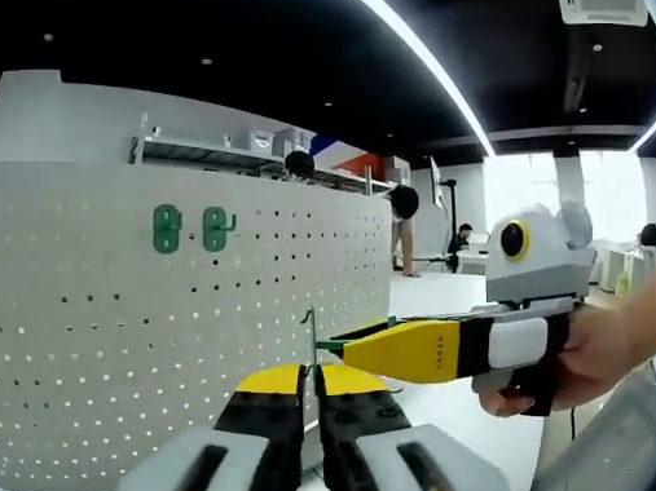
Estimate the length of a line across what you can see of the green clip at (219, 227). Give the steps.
Real size ≈ 4.3 cm
Edges: (219, 207), (219, 250)
Size in pixels = 250 - 207 = 43 px
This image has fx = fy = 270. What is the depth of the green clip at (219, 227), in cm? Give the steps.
Distance from the camera = focal length × real size / size in pixels = 270 × 4.3 / 43 = 27.0 cm
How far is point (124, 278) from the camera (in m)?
0.200
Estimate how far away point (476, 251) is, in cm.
338.8
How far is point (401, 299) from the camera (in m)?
1.179
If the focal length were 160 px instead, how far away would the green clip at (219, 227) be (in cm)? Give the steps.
Distance from the camera = focal length × real size / size in pixels = 160 × 4.3 / 43 = 16.0 cm
